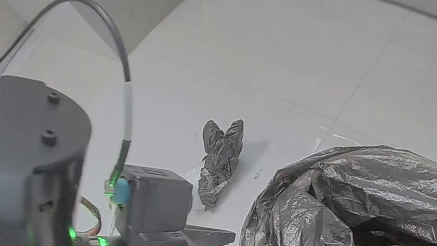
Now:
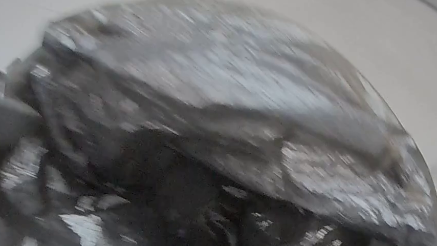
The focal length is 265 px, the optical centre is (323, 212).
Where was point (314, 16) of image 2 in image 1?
[426, 82]
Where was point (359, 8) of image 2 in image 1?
out of view
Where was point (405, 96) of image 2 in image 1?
out of view
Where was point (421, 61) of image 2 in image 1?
out of view
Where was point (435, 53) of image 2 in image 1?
out of view
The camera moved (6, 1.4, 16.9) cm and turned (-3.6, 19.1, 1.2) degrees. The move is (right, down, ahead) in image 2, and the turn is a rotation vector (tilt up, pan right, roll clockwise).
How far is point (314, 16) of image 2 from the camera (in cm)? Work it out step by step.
Same point in image 1: (426, 82)
Lens distortion: too large to triangulate
Depth ≈ 41.7 cm
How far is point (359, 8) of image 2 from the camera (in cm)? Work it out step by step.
Same point in image 1: out of view, so can't triangulate
Depth ≈ 44.8 cm
